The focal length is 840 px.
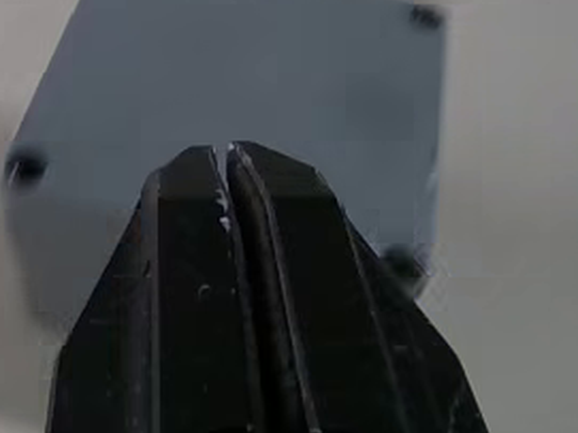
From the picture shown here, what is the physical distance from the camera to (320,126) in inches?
6.42

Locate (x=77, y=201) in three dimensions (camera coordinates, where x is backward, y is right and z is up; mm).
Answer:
(-146, -38, 2)

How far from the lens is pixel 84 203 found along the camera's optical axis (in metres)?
0.147

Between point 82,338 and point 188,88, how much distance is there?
0.331ft

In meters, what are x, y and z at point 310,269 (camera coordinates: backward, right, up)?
(-0.070, 0.002, -0.004)

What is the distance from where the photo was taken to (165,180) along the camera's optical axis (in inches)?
3.11

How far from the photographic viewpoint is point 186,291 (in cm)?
6.7

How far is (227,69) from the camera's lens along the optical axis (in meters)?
0.166

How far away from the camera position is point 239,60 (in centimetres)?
16.8

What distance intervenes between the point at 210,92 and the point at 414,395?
107 mm

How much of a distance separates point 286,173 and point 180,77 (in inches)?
3.41

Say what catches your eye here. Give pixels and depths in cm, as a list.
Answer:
- lid (259, 58): 16.9 cm

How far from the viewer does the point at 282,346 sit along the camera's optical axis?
6.5 cm

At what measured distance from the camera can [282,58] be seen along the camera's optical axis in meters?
0.170

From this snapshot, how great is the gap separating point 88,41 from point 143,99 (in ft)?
0.062
